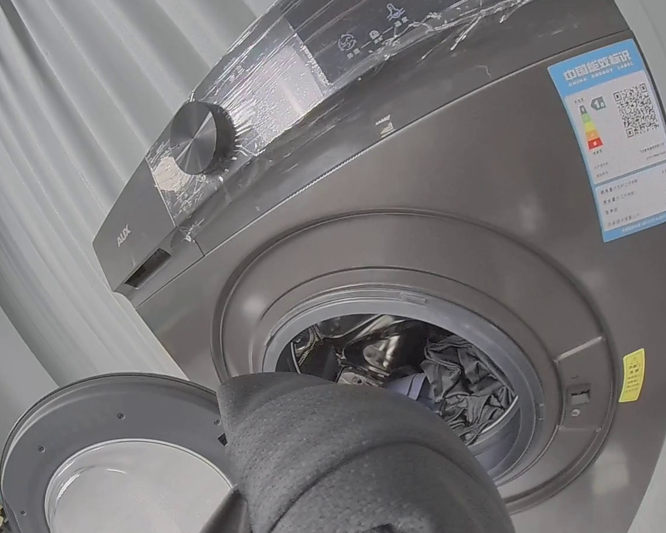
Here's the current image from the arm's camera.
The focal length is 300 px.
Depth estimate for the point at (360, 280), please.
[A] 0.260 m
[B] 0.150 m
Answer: [A]
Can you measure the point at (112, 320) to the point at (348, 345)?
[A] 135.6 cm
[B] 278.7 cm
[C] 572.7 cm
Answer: [A]
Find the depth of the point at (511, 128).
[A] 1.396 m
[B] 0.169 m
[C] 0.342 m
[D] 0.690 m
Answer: [B]
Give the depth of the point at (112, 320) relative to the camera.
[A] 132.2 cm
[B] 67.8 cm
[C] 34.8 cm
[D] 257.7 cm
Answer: [A]
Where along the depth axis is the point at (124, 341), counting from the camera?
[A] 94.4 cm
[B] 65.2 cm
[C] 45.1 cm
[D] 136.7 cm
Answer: [D]
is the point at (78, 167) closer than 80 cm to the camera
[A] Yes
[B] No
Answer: [B]
